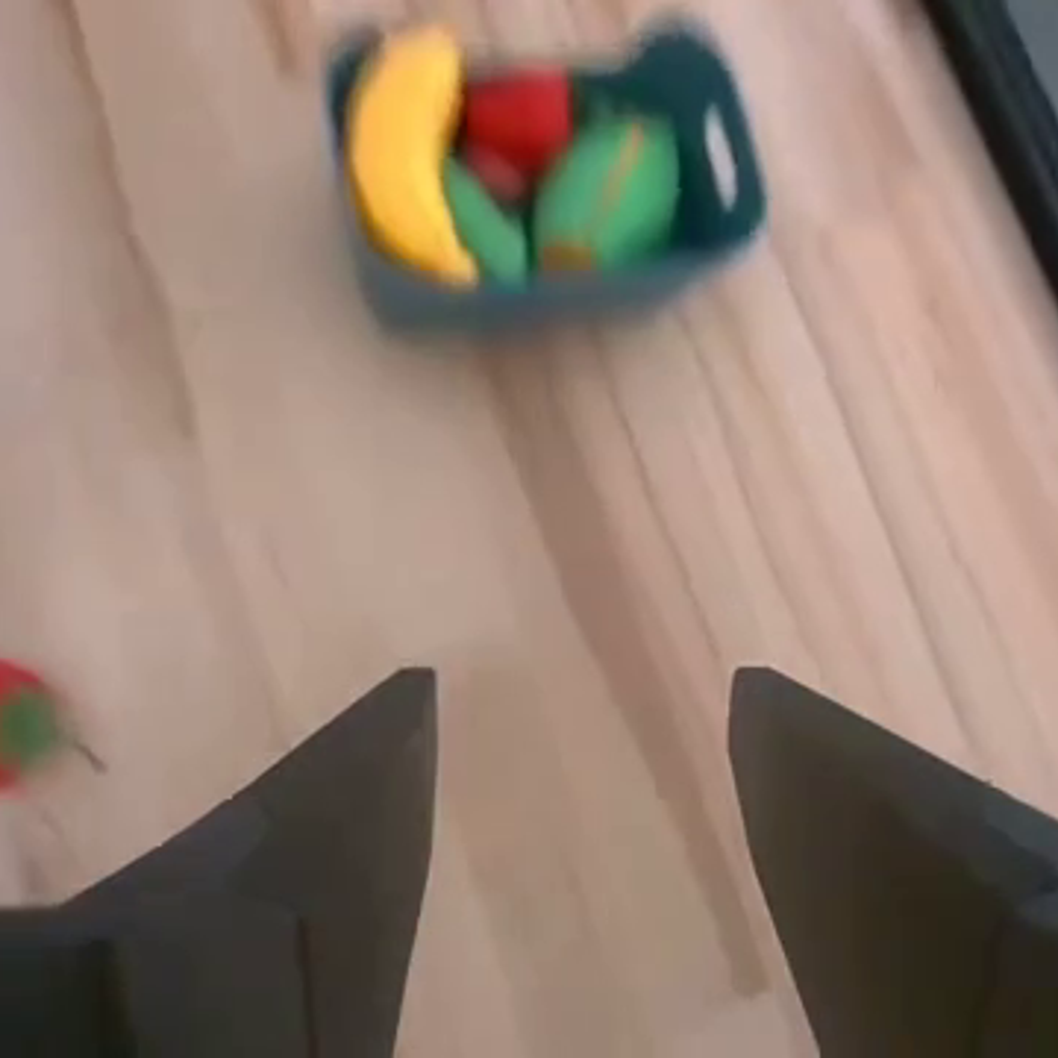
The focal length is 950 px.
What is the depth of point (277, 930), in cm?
5.4
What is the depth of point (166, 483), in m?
0.344
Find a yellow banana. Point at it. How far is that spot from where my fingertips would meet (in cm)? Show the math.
Where the fingertips would meet: pixel (598, 698), depth ≈ 10.9 cm
Yellow banana: pixel (407, 101), depth ≈ 32.9 cm
Ahead = object depth - fingertip depth = 32.9 - 10.9 = 22.0 cm
Right of the fingertips ≈ -4.5 cm
Down from the fingertips ≈ -16.9 cm
Straight-line distance = sqrt(ahead^2 + right^2 + down^2) = sqrt(22.0^2 + (-4.5)^2 + (-16.9)^2) = 28.1 cm
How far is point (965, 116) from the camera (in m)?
0.461
